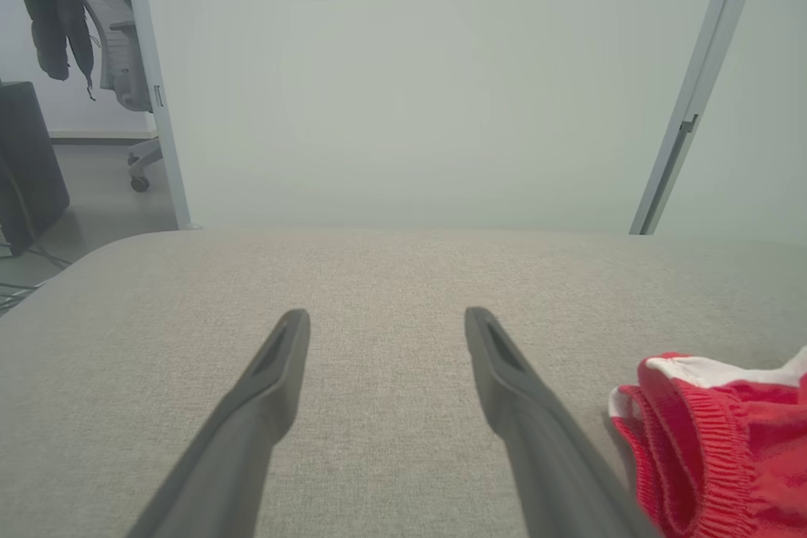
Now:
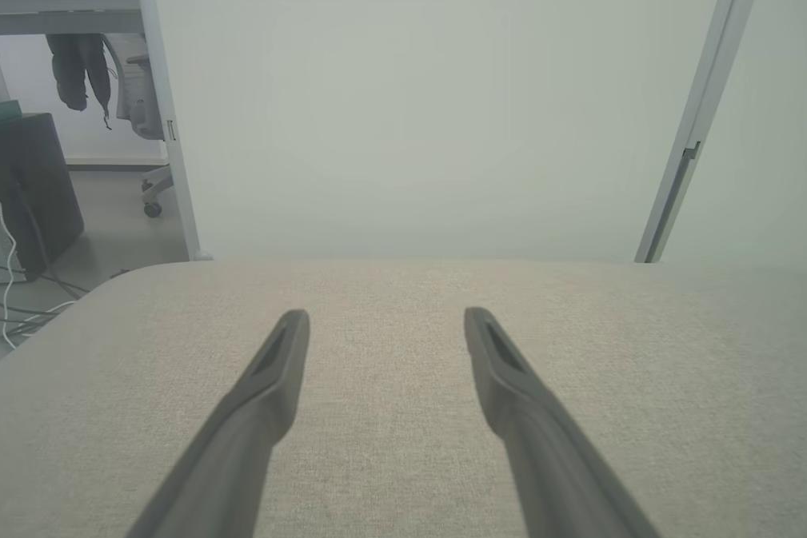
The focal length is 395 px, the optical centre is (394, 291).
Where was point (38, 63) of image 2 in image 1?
[17, 29]
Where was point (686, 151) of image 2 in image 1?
[683, 124]
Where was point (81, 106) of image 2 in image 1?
[63, 76]
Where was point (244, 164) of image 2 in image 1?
[234, 132]
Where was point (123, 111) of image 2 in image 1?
[107, 81]
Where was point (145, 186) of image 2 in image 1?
[132, 160]
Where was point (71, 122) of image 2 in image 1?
[53, 92]
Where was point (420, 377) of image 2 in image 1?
[419, 340]
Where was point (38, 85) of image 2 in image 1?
[18, 52]
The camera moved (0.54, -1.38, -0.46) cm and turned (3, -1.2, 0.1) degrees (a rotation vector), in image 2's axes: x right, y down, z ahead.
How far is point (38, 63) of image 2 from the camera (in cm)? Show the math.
Same point in image 1: (17, 29)
Lens distortion: too large to triangulate
Estimated depth ≈ 253.1 cm
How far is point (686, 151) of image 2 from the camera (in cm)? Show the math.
Same point in image 1: (683, 124)
Lens distortion: small
Corrected for the turn = (683, 124) rotated by (-3, 1.2, -0.1) degrees = (689, 145)
Shift in y = 145 - 151 = -6 px, too small to triangulate
Estimated depth ≈ 79.9 cm
